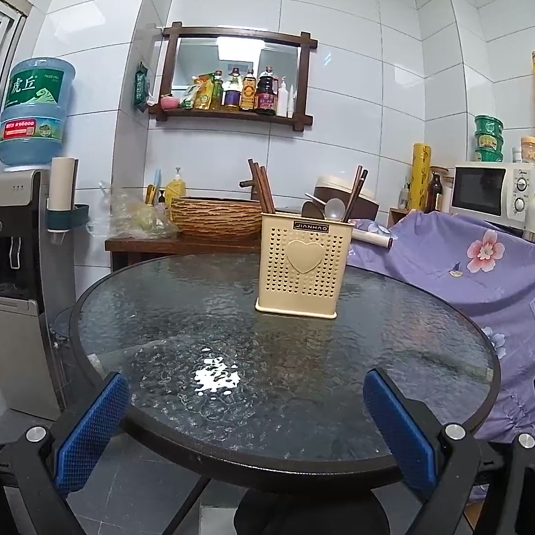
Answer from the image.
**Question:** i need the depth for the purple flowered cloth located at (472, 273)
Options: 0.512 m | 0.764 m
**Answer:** 0.764 m

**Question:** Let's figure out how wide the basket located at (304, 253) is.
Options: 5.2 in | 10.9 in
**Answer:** 5.2 in

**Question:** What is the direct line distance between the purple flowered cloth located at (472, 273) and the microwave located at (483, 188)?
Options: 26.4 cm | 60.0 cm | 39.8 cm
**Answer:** 39.8 cm

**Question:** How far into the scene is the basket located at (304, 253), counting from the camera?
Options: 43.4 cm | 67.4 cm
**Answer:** 43.4 cm

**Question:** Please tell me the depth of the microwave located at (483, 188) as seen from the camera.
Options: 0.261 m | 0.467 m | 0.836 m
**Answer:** 0.836 m

